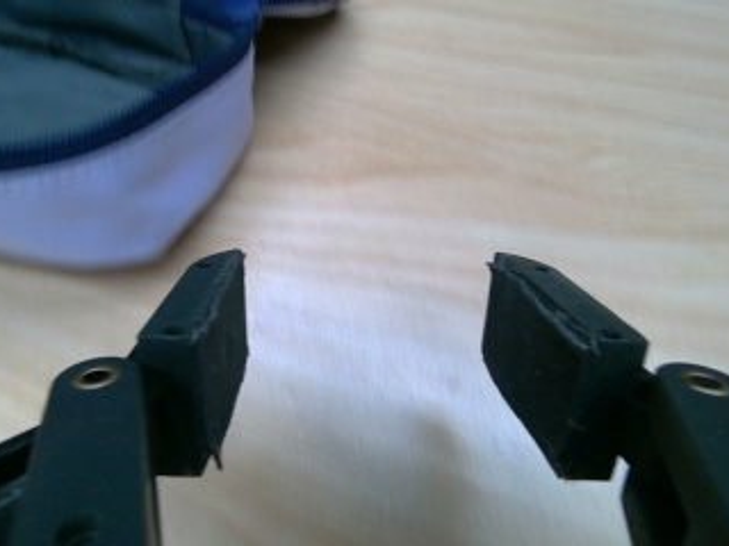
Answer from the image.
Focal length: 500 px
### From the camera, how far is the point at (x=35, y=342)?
Roughly 130 millimeters from the viewpoint.

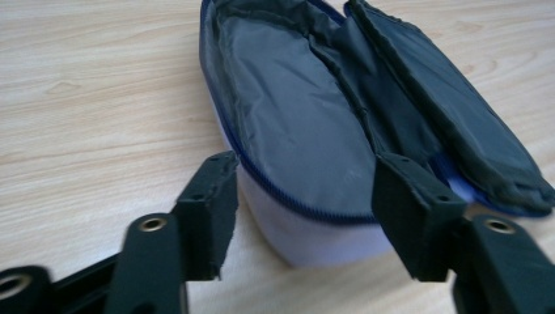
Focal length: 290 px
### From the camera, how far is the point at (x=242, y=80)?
Roughly 217 millimeters from the viewpoint.

